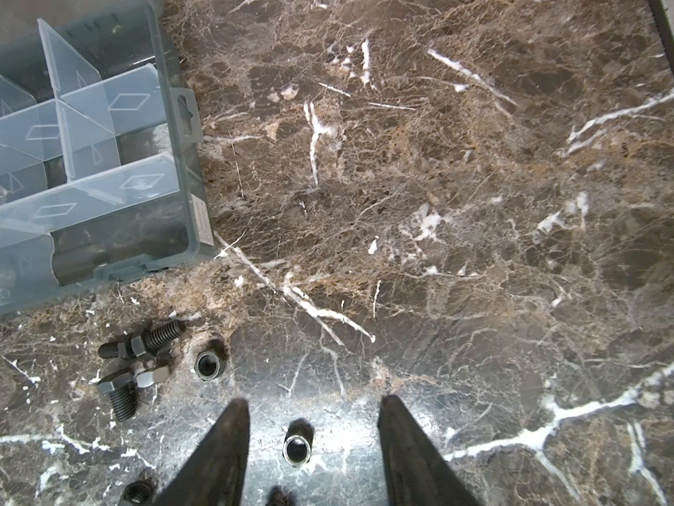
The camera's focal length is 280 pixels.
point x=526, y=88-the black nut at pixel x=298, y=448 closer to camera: black nut at pixel x=298, y=448
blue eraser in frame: no
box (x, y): x=196, y=210
